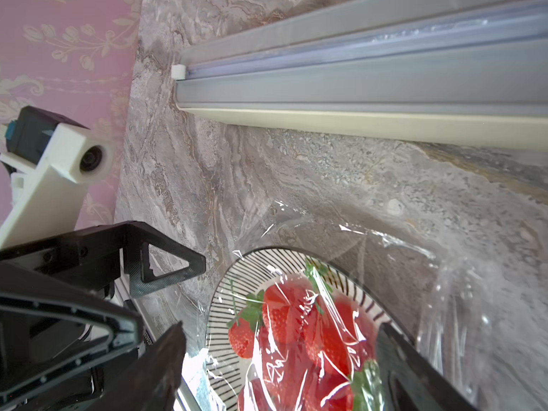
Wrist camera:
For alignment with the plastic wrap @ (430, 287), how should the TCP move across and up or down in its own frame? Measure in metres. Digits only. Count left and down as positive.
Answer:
-0.092, 0.020
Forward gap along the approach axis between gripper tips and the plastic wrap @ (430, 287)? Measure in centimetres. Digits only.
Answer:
4.6
